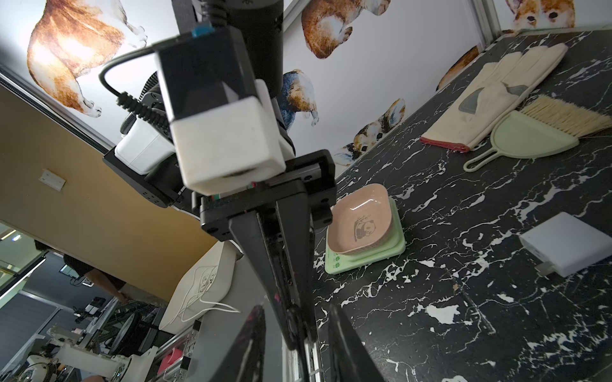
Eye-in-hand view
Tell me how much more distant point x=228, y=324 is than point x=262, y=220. 53.1 cm.
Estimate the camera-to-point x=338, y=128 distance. 72.6 cm.
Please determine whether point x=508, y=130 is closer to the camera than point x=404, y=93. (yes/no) Yes.
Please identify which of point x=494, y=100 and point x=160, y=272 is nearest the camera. Point x=494, y=100.
